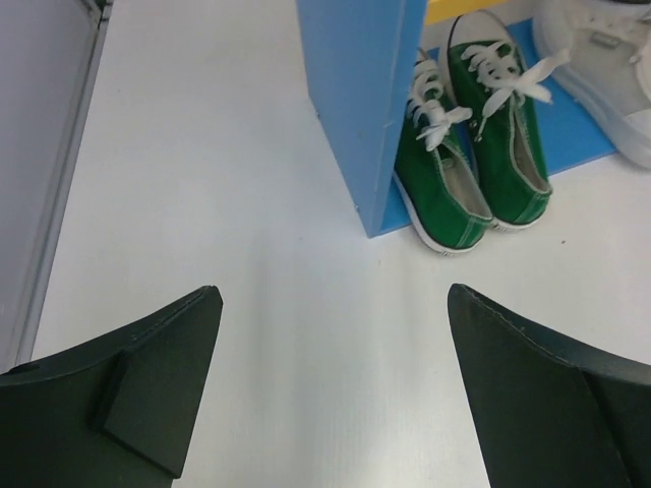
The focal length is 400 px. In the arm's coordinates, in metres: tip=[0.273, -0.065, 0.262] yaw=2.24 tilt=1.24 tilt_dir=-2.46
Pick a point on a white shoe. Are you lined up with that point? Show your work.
White shoe: at (606, 75)
Spot straight below the gripper: (341, 359)
Gap right in the picture: about 0.273 m
Gap up in the picture: about 0.275 m
Picture right, in the arm's axes = (cos(yaw), sin(yaw)) = (cos(2.24), sin(2.24)) = (-0.620, 0.784)
Picture up, in the arm's axes = (-sin(yaw), cos(yaw)) = (-0.784, -0.620)
Move = gap right * picture right + gap up * picture up = 0.273 * (-0.620, 0.784) + 0.275 * (-0.784, -0.620) = (-0.385, 0.044) m
Target = tip + move = (0.273, -0.065) + (-0.385, 0.044) = (-0.112, -0.021) m
Distance to move = sqrt((-0.385)^2 + 0.044^2) = 0.388 m
Lined up (within 0.02 m)? 0.388 >= 0.02, so no
